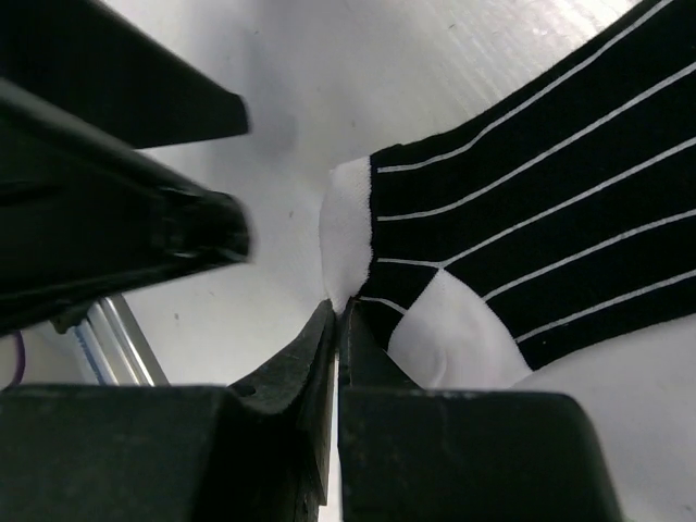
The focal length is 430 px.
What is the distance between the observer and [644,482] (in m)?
0.133

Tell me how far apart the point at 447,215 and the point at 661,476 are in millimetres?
104

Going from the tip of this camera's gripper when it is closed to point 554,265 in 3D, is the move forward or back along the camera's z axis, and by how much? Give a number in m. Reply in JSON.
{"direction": "back", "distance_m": 0.019}

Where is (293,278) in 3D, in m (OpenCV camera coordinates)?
(-0.030, 0.009, 0.201)

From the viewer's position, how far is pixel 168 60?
0.470ft

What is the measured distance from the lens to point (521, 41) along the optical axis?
0.424ft

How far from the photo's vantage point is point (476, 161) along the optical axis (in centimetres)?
13.8

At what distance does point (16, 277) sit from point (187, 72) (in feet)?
0.318

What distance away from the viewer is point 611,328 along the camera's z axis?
0.127 metres

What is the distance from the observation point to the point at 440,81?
0.145 m

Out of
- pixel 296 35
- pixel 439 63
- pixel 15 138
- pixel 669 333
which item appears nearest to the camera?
pixel 15 138

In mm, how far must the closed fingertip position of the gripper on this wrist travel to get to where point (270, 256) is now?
70

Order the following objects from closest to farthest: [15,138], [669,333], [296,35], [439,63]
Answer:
[15,138]
[669,333]
[439,63]
[296,35]

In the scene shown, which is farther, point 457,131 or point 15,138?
point 457,131

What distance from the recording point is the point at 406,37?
149 mm

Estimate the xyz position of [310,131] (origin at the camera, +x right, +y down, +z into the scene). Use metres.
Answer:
(-0.020, -0.054, 0.180)

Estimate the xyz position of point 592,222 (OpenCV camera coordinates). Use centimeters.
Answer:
(6.9, -1.1, 12.4)

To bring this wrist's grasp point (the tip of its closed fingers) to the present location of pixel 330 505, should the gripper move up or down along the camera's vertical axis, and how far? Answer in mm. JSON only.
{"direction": "down", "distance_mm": 26}

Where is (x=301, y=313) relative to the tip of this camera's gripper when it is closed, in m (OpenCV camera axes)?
(-0.021, 0.007, 0.052)

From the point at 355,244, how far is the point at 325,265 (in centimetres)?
1.2

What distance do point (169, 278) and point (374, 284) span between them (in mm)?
75

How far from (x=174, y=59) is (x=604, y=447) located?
0.193 m

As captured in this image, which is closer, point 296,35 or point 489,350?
point 489,350

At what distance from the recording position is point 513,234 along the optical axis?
135 millimetres

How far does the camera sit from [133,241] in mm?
80

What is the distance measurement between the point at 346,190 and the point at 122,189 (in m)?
0.076

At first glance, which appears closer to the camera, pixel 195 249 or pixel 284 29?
pixel 195 249
